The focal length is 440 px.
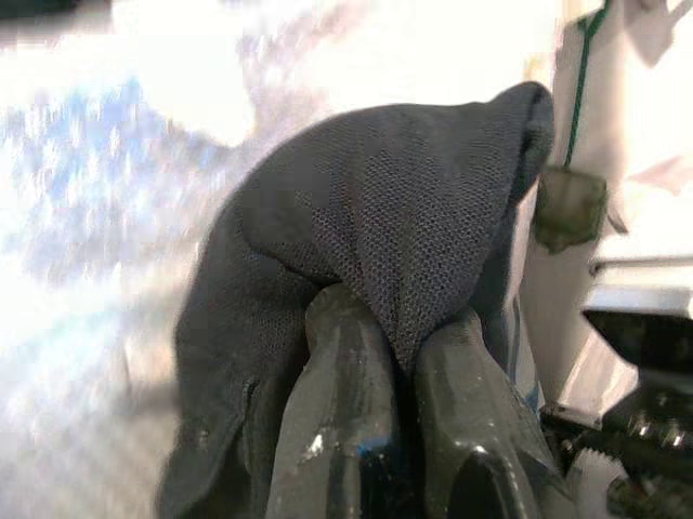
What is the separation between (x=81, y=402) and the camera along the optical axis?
156mm

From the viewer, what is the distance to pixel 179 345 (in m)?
0.125

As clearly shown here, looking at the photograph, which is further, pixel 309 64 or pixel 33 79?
pixel 309 64

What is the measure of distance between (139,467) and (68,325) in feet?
0.231

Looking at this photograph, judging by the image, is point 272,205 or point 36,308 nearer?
point 272,205

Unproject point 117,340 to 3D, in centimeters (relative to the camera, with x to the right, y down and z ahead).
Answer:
(-8.4, 2.9, 15.7)

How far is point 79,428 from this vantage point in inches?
6.24

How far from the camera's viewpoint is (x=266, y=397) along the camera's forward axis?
0.105 meters

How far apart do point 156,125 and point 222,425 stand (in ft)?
0.309

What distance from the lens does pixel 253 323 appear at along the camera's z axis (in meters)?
0.107

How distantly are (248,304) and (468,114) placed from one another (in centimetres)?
6.6

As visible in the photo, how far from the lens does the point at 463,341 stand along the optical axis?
0.230 feet

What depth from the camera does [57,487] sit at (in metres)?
0.161

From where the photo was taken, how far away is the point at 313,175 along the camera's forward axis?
9.1 centimetres

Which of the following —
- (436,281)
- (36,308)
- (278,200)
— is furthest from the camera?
(36,308)

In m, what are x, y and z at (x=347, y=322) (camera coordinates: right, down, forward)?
(0.000, 0.011, 0.075)

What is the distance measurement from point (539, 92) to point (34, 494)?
0.671ft

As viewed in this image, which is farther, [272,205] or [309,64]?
[309,64]

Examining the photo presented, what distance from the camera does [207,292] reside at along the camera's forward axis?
0.362ft

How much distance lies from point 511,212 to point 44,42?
0.439ft

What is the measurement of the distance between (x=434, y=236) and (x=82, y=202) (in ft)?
0.386

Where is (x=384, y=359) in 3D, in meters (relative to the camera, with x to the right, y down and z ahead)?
(0.005, 0.015, 0.066)

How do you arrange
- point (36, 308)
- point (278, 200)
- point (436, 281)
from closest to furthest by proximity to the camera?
1. point (436, 281)
2. point (278, 200)
3. point (36, 308)
